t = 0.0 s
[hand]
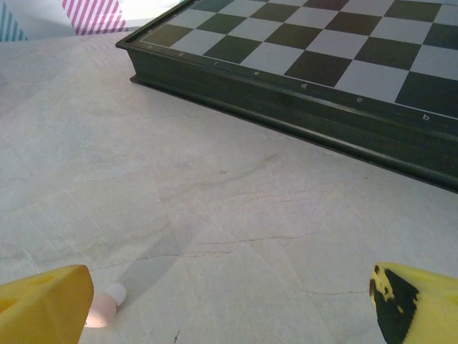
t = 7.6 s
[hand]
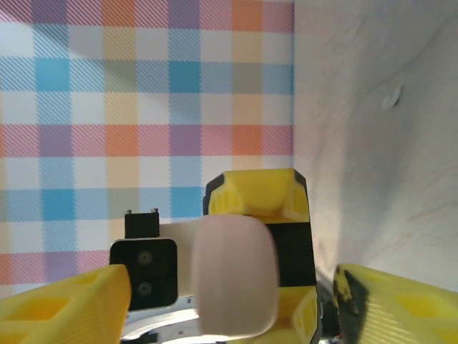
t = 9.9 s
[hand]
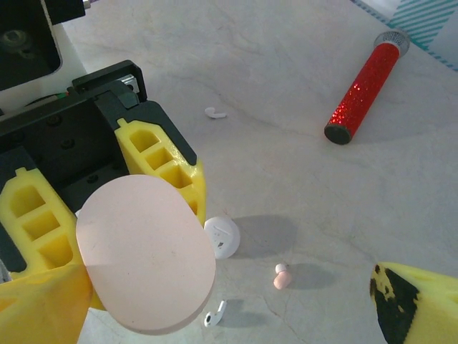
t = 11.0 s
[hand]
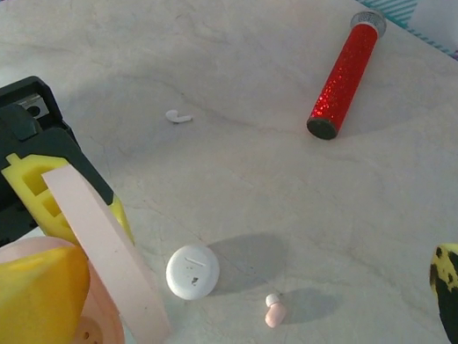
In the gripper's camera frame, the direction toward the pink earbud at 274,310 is down.
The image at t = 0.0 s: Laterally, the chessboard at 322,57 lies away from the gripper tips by 0.08 m right.
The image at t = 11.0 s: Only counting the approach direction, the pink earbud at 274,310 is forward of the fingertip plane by 0.14 m.
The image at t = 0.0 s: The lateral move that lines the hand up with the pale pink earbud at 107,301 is 0.07 m left.
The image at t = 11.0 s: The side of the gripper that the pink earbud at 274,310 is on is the right.
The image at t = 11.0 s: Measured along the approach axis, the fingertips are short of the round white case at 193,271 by 0.16 m.
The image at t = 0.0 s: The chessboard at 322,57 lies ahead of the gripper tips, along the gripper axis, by 0.17 m.
